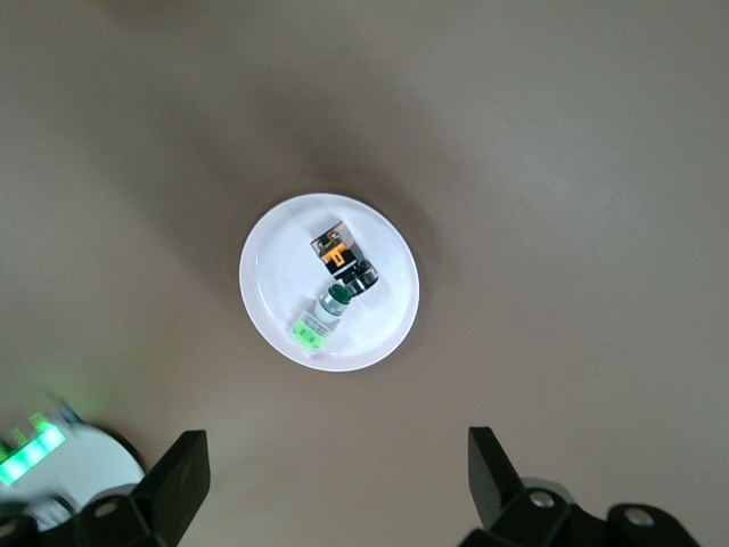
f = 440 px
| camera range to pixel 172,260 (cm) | 47.9 |
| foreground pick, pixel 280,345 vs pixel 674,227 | pixel 674,227 |
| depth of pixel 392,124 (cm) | 39.4 |
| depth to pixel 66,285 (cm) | 51.8 |
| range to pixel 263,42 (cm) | 39.4 |
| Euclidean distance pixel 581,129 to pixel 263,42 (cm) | 28.8 |
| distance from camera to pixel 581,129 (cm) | 36.6 |
